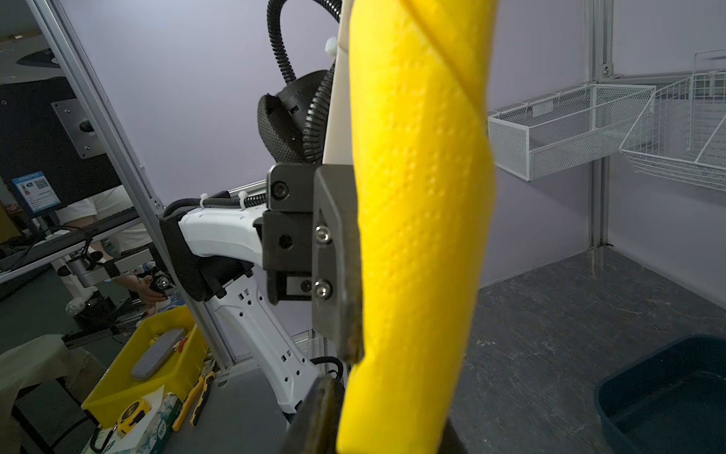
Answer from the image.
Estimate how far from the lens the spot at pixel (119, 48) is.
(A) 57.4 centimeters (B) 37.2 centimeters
A
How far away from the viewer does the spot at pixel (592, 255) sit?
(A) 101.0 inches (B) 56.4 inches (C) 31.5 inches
C
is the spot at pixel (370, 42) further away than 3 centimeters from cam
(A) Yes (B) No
A
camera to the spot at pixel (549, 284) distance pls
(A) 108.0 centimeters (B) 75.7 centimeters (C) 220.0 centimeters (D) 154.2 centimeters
B
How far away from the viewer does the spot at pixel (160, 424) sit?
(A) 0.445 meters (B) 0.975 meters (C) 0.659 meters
C
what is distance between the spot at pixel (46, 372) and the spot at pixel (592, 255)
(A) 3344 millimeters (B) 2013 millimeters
B
